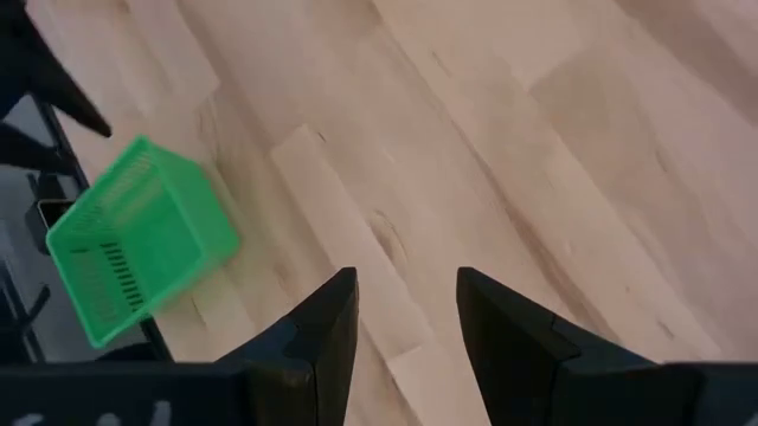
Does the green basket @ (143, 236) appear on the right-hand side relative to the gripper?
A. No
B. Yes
A
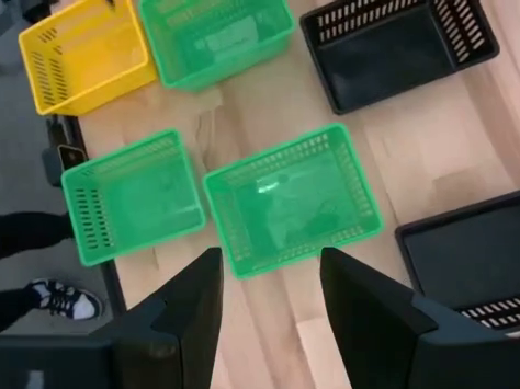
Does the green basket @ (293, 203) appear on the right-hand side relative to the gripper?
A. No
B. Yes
B
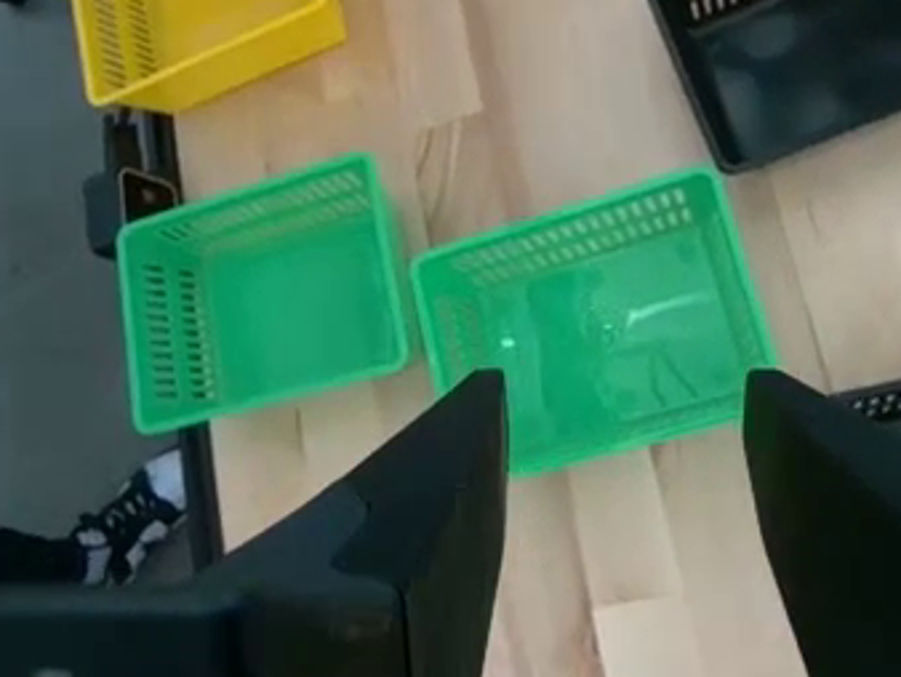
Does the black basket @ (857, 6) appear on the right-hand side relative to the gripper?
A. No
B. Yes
B
